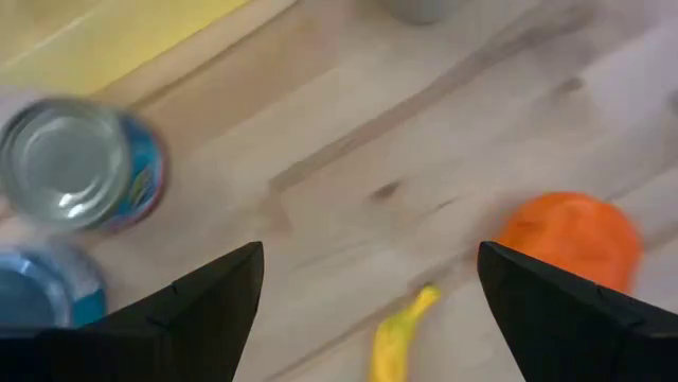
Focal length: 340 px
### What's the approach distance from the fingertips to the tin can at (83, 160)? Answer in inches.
3.7 in

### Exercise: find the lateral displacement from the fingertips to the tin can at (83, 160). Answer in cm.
16.1 cm left

